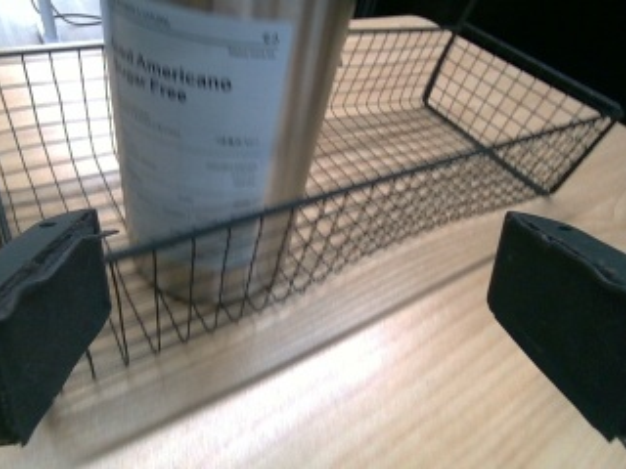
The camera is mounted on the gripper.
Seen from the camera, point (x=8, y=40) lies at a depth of 1.60 metres.
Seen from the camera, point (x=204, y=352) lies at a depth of 0.19 metres.
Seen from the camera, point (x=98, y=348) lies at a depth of 0.18 metres.
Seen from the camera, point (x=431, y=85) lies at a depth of 0.41 metres.
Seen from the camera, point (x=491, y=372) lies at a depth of 0.22 metres.
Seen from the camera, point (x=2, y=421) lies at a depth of 0.06 metres.
